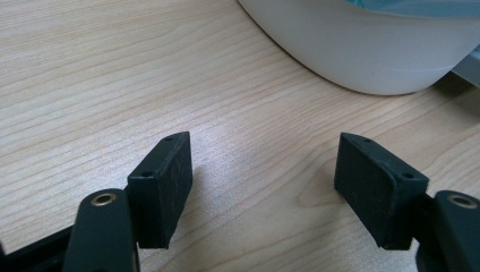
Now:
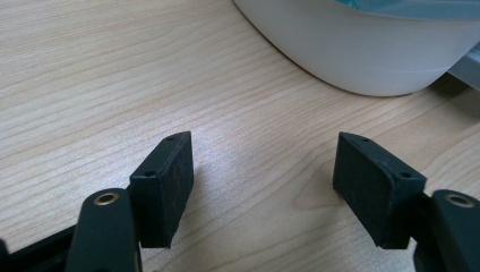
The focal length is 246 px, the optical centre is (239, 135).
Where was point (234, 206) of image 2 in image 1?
[238, 203]
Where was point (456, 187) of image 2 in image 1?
[459, 186]
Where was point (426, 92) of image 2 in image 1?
[429, 91]
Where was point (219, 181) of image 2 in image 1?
[222, 178]
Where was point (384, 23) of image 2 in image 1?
[389, 21]
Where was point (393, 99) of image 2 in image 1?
[396, 98]
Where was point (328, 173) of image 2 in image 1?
[330, 173]
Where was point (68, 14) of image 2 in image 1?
[72, 11]
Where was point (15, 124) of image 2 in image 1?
[20, 120]
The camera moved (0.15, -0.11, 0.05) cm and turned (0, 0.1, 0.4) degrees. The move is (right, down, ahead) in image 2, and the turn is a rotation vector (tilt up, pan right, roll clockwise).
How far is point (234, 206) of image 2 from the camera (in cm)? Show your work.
In image 1: (238, 203)
Lens distortion: small
Corrected for the turn = (238, 203) rotated by (0, -0.1, -0.4) degrees = (238, 203)
Shift in x = 238 - 234 = 4 px, too small to triangulate
Estimated depth ≈ 10.0 cm
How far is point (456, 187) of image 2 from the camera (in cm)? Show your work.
In image 1: (459, 186)
Lens distortion: small
Corrected for the turn = (459, 186) rotated by (0, -0.1, -0.4) degrees = (459, 184)
Shift in x = 459 - 456 = 3 px, too small to triangulate
Estimated depth ≈ 10.6 cm
